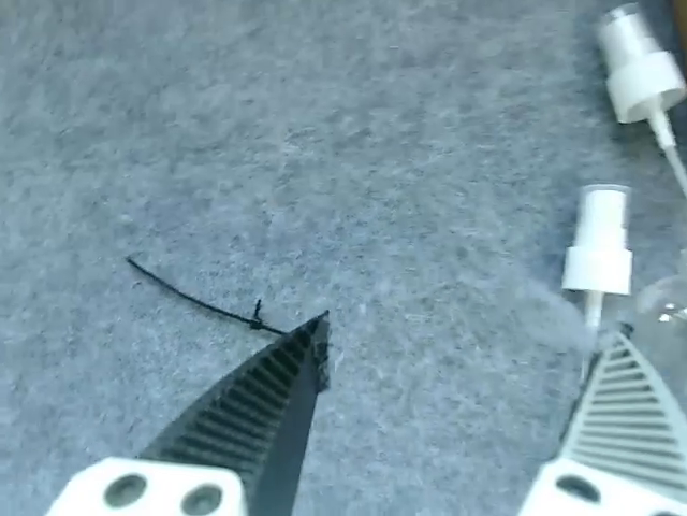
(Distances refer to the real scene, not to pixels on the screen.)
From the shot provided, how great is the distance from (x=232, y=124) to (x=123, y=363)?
0.426 ft

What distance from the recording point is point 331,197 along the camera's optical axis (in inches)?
8.73

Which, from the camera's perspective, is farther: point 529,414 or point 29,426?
point 29,426

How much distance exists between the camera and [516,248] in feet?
0.666

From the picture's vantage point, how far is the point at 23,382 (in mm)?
255

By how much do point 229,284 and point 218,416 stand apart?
141 millimetres

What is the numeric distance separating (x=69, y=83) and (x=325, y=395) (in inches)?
8.23

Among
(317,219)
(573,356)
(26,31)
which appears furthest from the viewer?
(26,31)

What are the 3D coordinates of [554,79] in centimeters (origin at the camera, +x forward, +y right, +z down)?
(20.3, 8.8, -7.4)

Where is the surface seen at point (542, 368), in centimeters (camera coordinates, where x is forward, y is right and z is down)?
(19.9, 8.1, 4.5)

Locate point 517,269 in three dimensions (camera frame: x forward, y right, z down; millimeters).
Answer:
(202, 73, 5)

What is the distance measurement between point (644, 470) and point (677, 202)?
0.152m

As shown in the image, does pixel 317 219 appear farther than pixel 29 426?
No

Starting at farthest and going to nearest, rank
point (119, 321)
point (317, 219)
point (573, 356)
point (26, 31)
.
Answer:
point (26, 31), point (119, 321), point (317, 219), point (573, 356)

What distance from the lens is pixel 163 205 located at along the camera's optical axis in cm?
24.1

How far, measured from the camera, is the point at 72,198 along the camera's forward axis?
253mm

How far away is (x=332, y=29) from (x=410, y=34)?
37 mm

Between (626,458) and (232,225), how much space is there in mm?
189

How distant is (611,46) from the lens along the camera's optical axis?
7.43 inches

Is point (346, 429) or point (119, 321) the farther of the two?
point (119, 321)

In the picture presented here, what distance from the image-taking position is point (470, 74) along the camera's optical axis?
210 millimetres

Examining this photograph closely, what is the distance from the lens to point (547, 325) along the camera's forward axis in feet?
0.653

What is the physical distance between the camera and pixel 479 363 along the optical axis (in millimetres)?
204
